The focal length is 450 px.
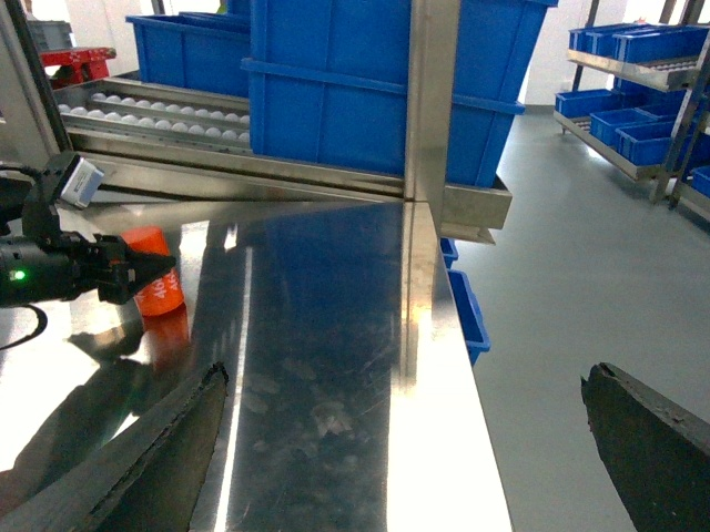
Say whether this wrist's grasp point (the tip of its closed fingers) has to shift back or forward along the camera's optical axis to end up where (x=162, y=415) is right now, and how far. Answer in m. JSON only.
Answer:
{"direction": "back", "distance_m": 0.020}

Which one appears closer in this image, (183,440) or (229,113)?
(183,440)

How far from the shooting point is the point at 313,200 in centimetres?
76.5

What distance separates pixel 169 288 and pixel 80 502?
0.419 m

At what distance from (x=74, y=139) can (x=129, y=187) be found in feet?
0.421

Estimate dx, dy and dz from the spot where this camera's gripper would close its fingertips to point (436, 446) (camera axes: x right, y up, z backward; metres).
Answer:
(0.045, -0.103, -0.224)

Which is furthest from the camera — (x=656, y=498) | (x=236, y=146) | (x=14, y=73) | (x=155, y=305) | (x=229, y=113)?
(x=229, y=113)

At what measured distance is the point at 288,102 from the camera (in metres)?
0.765

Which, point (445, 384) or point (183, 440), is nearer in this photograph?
point (183, 440)

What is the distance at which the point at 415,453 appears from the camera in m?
0.320

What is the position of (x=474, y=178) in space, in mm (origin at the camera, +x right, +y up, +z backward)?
(202, 177, -808)

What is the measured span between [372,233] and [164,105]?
76.6 centimetres

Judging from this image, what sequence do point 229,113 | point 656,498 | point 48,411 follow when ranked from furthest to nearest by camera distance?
1. point 229,113
2. point 48,411
3. point 656,498

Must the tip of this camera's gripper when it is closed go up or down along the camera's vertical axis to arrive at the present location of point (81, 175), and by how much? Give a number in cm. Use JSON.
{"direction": "up", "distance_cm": 11.4}

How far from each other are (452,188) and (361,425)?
1.785 ft

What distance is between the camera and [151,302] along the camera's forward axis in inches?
17.59

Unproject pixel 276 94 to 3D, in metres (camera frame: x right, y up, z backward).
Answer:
(-0.150, 0.313, -0.759)

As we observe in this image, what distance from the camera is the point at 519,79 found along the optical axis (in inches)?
28.06

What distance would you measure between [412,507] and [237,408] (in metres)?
0.157

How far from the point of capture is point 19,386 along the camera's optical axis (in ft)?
1.235

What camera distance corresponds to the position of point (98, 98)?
1.074 meters

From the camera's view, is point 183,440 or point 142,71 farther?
point 142,71

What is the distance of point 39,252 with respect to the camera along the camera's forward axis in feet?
1.223

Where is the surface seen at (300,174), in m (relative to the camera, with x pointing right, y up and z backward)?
(-0.112, 0.178, -0.778)

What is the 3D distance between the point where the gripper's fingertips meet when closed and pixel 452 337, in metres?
0.348

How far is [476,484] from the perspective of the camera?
0.975 ft

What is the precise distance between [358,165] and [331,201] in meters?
0.105
